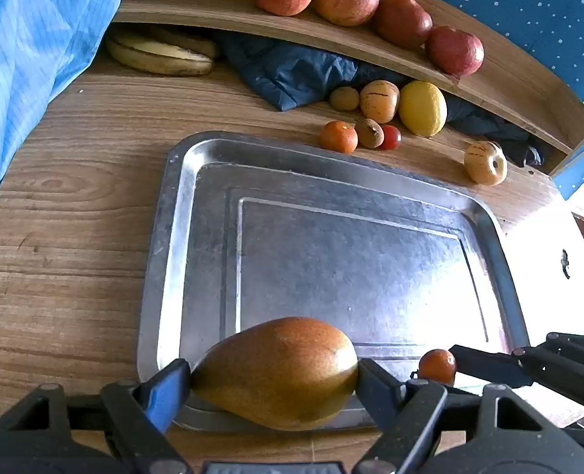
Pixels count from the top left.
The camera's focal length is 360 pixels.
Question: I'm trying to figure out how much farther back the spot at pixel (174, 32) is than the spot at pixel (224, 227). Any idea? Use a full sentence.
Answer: How much farther the spot at pixel (174, 32) is than the spot at pixel (224, 227) from the camera: 2.8 inches.

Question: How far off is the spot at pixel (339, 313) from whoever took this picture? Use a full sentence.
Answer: The spot at pixel (339, 313) appears at a camera distance of 8.7 inches.

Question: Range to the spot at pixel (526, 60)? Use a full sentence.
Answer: The range from the camera to the spot at pixel (526, 60) is 16.3 inches.

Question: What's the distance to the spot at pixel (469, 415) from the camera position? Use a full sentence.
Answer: The z-distance from the camera to the spot at pixel (469, 415) is 3.3 inches.

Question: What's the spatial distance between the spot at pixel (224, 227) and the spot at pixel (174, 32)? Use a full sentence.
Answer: A string stretched from the spot at pixel (224, 227) to the spot at pixel (174, 32) would measure 8.9 inches.

